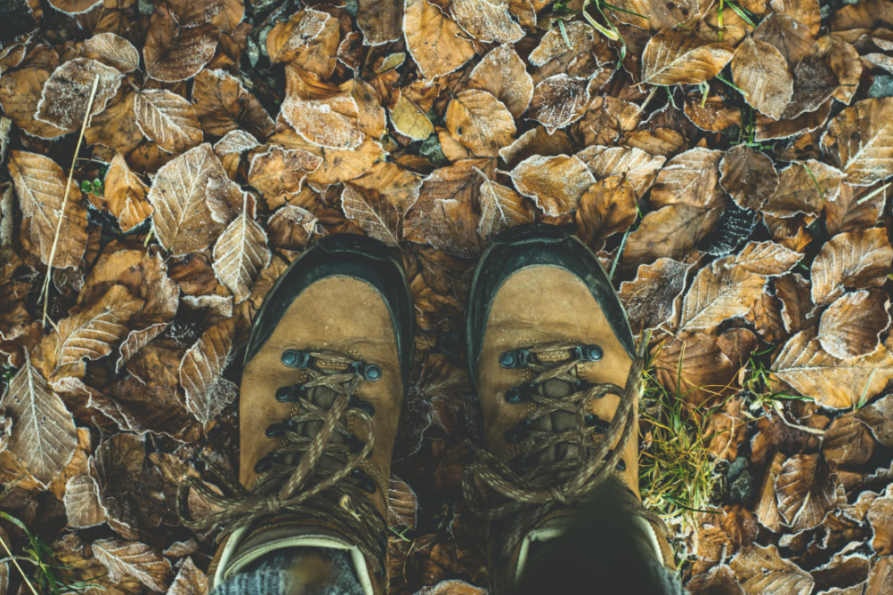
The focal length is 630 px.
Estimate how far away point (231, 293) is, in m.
0.435
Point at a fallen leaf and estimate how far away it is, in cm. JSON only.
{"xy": [49, 208], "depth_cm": 42.3}
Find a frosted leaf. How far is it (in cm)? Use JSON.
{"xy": [186, 201], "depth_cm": 42.3}
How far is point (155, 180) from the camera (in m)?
0.419
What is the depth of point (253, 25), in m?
0.429
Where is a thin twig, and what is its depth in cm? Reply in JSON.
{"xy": [68, 193], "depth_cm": 42.4}
